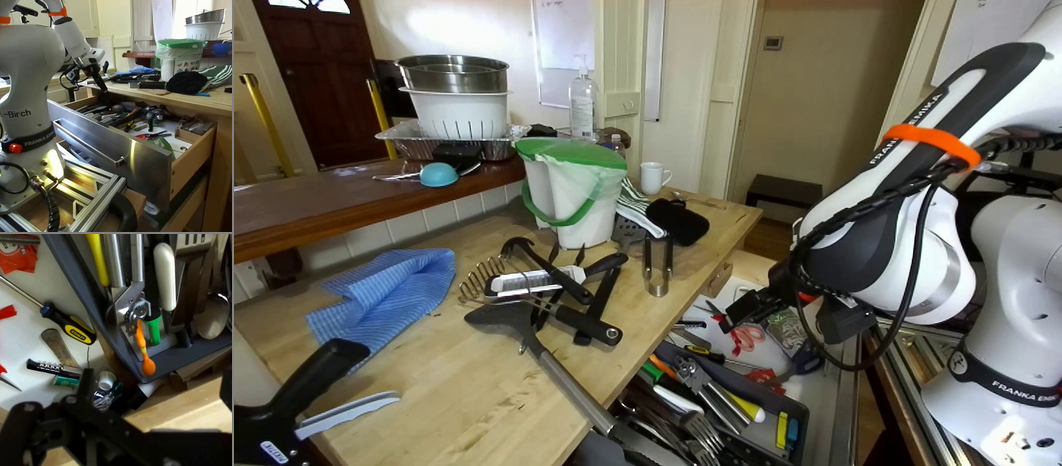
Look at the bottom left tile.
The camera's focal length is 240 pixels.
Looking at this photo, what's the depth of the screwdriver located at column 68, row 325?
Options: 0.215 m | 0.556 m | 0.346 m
0.346 m

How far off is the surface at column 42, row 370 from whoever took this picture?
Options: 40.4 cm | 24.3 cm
40.4 cm

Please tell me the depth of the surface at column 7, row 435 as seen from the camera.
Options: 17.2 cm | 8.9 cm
8.9 cm

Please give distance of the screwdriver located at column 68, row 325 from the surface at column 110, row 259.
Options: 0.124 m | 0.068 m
0.124 m

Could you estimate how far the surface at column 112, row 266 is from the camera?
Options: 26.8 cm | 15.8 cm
26.8 cm

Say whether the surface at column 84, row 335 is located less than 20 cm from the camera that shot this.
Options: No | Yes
No

